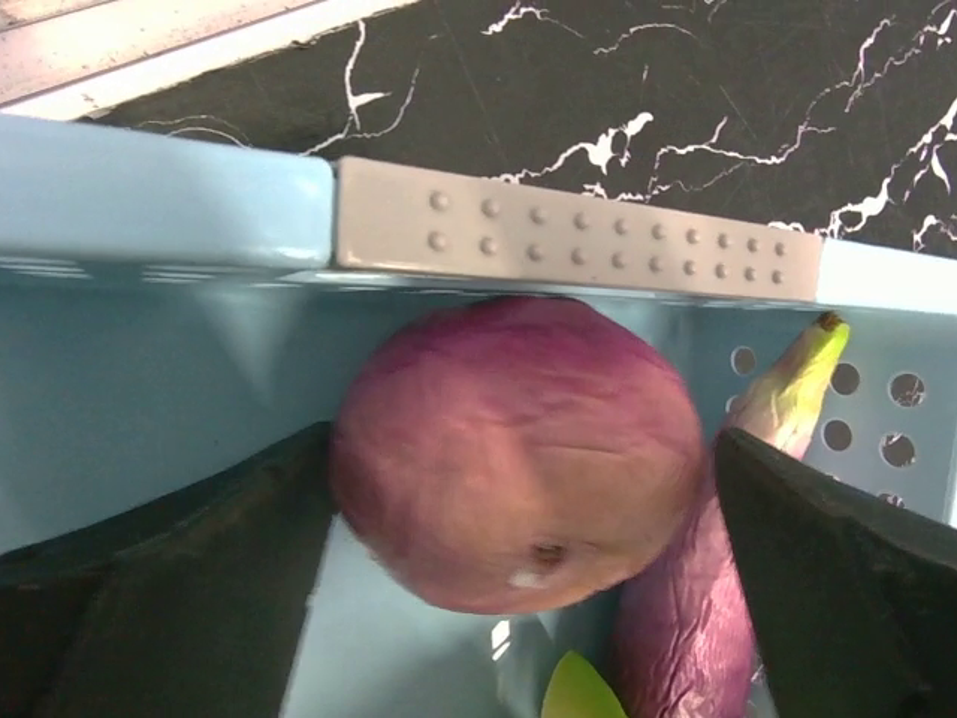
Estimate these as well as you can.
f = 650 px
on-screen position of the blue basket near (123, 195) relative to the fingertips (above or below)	Above
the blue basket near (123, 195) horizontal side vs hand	Left
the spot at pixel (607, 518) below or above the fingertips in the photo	Below
